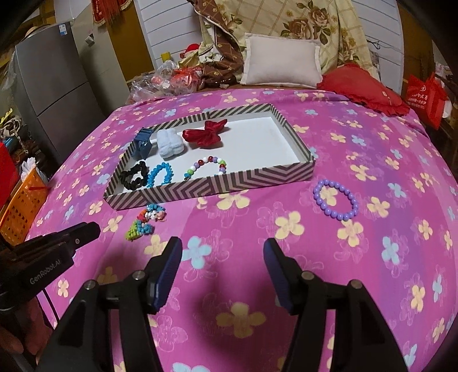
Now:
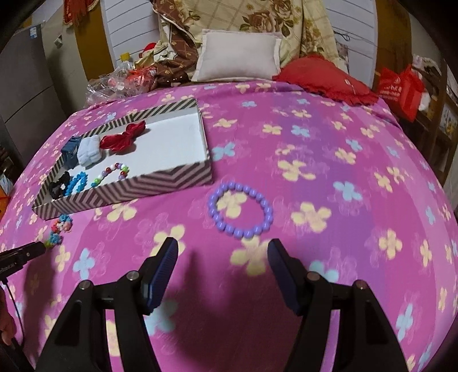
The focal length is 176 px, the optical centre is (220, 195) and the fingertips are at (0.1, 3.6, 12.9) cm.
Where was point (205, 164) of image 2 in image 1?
[312, 164]
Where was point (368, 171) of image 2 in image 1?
[408, 175]
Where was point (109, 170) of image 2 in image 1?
[202, 162]
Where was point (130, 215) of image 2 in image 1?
[244, 204]
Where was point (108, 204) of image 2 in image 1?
[214, 194]
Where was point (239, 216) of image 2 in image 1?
[335, 204]
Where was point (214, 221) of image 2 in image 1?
[320, 208]
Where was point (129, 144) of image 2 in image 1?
[217, 140]
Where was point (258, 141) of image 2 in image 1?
[332, 147]
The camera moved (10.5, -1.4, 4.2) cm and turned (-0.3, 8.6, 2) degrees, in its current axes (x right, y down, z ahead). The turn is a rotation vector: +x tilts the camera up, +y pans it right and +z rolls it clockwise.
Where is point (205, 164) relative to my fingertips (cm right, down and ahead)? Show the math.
In image 1: (312, 164)
Lens distortion: too large to triangulate
Estimated depth: about 18.3 cm
Right of the camera = (x - centre x) * depth / focal length = (205 - 220) * 18.3 / 176 = -1.6 cm
Down from the camera = (y - centre y) * depth / focal length = (164 - 195) * 18.3 / 176 = -3.2 cm
From the fingertips = (right, down, depth) - fingertips = (-1.6, -3.2, 18.3) - (0.1, 3.6, 12.9) = (-1.7, -6.8, 5.4) cm
Is that point where the fingertips would close? no
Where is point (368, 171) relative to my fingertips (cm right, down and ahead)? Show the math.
In image 1: (408, 175)
Lens distortion: too large to triangulate
Estimated depth: about 20.0 cm
Right of the camera: about 23.2 cm
Down from the camera: about -3.8 cm
From the fingertips = (right, down, depth) - fingertips = (23.2, -3.8, 20.0) - (0.1, 3.6, 12.9) = (23.1, -7.4, 7.1) cm
Is that point where the fingertips would close? no
